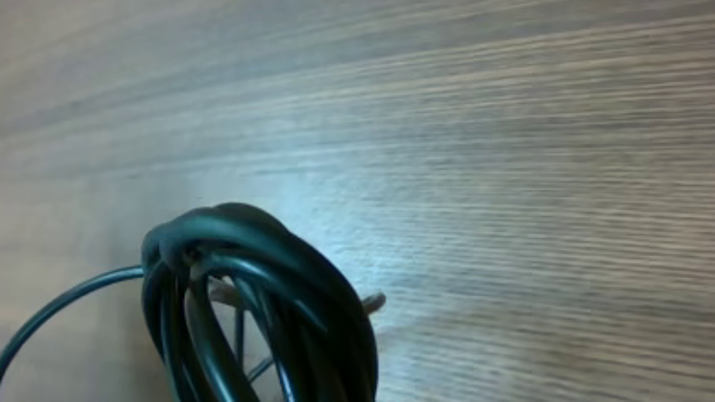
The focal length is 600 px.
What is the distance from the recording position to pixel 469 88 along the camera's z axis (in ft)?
0.78

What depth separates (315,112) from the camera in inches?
11.02

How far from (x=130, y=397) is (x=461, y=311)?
0.18 metres

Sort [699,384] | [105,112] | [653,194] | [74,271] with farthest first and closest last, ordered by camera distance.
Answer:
[105,112] → [74,271] → [653,194] → [699,384]

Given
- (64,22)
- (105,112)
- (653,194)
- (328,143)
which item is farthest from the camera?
(64,22)

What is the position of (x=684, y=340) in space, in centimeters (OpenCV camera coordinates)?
(9.7, 4.2, 17.5)

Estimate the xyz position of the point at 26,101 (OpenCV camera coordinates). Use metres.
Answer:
(-0.250, -0.075, 0.444)

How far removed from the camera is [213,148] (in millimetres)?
313

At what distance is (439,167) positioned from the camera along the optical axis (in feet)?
0.77

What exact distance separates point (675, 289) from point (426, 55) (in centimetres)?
13.4

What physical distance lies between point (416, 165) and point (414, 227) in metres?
0.03

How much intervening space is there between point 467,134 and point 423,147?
19mm

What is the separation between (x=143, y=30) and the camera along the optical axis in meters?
0.38

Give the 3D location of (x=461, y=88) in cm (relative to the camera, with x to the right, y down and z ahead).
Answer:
(4.2, -4.5, 24.0)

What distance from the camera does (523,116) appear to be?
22.2cm

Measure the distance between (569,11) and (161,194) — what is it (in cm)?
22.5

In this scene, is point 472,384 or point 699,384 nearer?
point 699,384

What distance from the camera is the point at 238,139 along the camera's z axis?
0.30m

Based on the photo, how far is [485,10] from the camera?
244mm

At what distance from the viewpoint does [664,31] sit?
0.665 feet

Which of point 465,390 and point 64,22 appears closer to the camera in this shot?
point 465,390

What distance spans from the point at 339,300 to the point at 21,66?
18.35 inches
